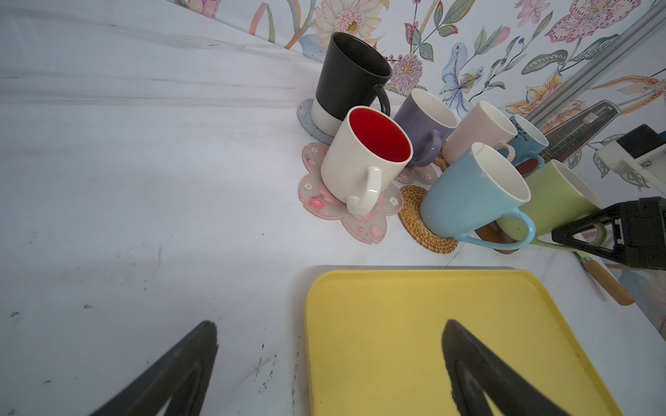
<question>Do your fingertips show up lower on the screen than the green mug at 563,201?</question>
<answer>yes</answer>
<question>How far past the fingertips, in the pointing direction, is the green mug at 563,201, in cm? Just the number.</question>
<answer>20</answer>
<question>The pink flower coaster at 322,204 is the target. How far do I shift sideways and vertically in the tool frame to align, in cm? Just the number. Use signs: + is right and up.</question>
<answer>[-1, -4]</answer>
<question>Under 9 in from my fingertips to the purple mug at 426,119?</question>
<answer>no</answer>
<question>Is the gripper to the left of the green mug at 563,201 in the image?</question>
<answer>yes</answer>
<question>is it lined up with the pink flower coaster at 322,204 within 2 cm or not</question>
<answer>no</answer>
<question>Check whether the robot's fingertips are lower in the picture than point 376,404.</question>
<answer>no</answer>
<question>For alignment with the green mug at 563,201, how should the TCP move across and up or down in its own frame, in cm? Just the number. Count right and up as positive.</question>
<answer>[31, -5]</answer>
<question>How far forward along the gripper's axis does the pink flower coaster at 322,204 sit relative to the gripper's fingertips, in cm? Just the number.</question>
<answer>19</answer>
